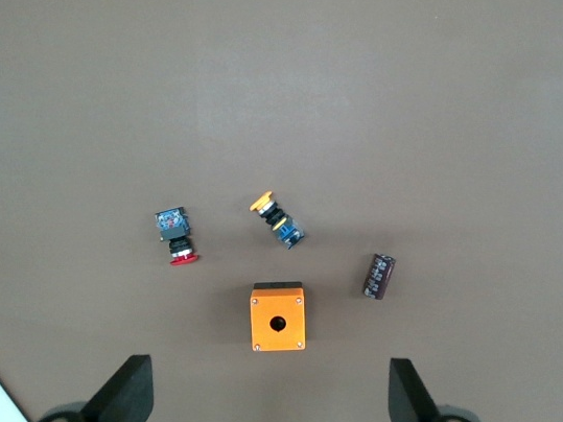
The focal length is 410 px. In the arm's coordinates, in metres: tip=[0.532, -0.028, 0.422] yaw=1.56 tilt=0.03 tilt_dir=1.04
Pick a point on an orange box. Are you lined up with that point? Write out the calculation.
Orange box: at (276, 302)
Where the gripper would land: (283, 227)
Gap right in the picture ≈ -0.012 m
Gap up in the picture ≈ -0.097 m
Picture right, in the arm's axes = (cos(yaw), sin(yaw)) = (cos(1.56), sin(1.56)) = (0.011, 1.000)
Picture up, in the arm's axes = (-sin(yaw), cos(yaw)) = (-1.000, 0.011)
Move = gap right × picture right + gap up × picture up = -0.012 × (0.011, 1.000) + (-0.097) × (-1.000, 0.011) = (0.097, -0.013) m
Goal = tip + move = (0.532, -0.028) + (0.097, -0.013) = (0.629, -0.041) m
Distance to move = √(0.097² + (-0.013)²) = 0.098 m
Lined up (within 0.02 m)? 0.098 ≥ 0.02, so no
